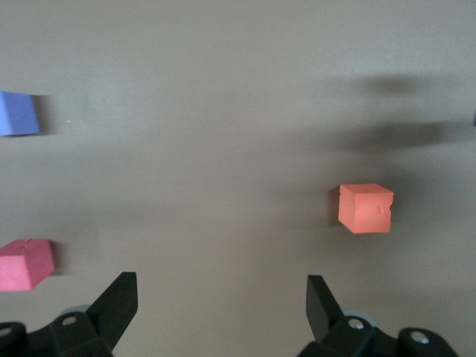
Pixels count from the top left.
### is the gripper right of the purple-blue cube near <16, 114>
(Y/N)
Y

### Out of the pinkish-red cube near <24, 264> and the orange block near <365, 208>, which is closer to the end effector?
The orange block

### how far is the purple-blue cube near <16, 114> in front of gripper along the direction its pointing
256 millimetres

